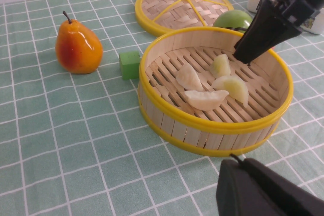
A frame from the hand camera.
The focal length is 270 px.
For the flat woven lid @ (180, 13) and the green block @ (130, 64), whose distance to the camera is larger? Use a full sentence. Seen from the camera, of the flat woven lid @ (180, 13) and the green block @ (130, 64) the further one is the flat woven lid.
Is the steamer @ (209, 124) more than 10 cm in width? Yes
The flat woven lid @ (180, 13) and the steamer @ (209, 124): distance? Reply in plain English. Straight-line distance, the flat woven lid @ (180, 13) to the steamer @ (209, 124): 34.1 cm.
